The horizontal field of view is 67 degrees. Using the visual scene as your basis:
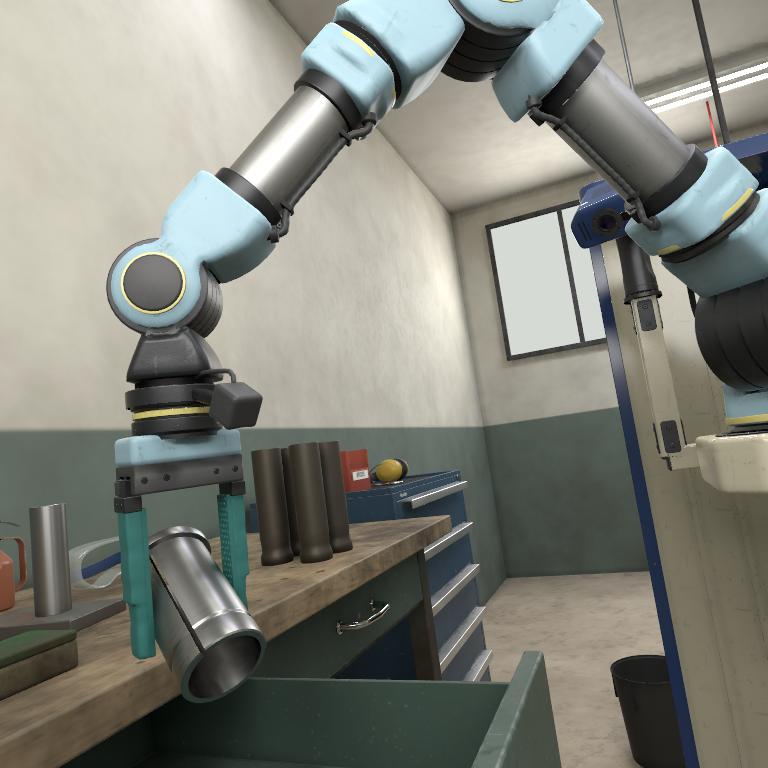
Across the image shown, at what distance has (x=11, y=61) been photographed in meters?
1.24

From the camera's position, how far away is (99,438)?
1.28 meters

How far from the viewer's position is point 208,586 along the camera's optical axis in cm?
40.5

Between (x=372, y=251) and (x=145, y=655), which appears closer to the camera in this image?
(x=145, y=655)

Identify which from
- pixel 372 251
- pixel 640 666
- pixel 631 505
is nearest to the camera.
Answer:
pixel 640 666

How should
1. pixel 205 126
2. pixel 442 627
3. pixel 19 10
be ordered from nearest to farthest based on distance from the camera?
pixel 19 10 → pixel 442 627 → pixel 205 126

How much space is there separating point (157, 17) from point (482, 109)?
219.1cm

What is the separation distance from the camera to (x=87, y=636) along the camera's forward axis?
2.084ft

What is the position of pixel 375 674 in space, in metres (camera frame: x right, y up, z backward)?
(-0.022, -0.762, -1.528)

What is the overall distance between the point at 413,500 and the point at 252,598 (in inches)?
35.34

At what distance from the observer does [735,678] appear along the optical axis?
1.00 meters

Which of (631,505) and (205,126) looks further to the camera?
(631,505)

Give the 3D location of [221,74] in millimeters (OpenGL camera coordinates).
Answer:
(-559, 1064, -2003)

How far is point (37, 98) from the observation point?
4.230 ft

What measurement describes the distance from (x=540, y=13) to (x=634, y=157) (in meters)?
0.14

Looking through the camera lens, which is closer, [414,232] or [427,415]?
[427,415]

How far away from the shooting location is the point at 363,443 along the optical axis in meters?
2.55

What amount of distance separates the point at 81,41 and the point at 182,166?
1.244 ft

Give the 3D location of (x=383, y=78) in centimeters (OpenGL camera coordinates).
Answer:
(0.0, 23.1, -44.0)

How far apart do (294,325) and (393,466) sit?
0.64m

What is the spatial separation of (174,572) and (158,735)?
397mm

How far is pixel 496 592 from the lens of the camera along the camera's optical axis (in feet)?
13.66

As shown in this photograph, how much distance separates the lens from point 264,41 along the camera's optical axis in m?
2.34
